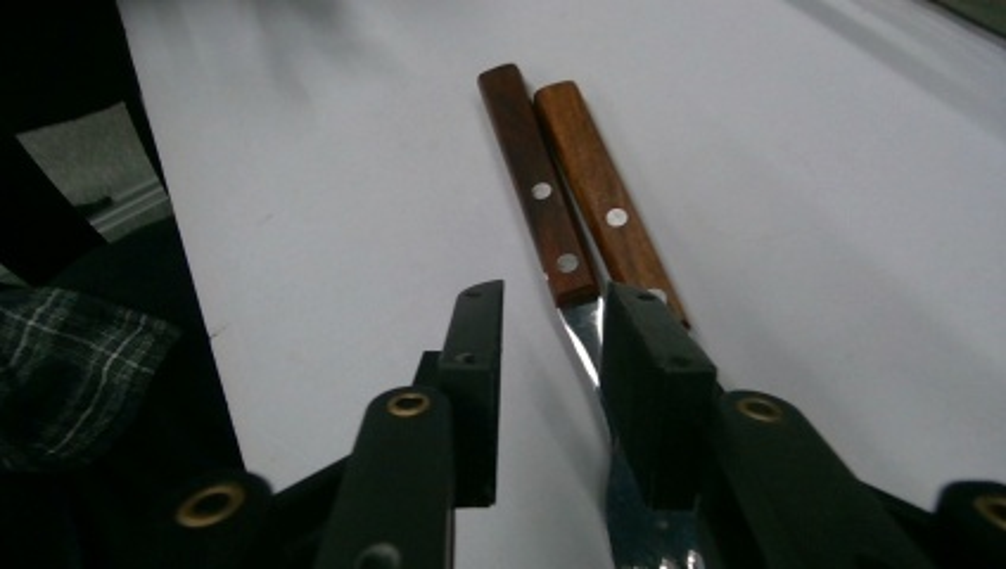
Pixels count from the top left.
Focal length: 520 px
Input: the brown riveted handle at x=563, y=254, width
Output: 1.3 centimeters
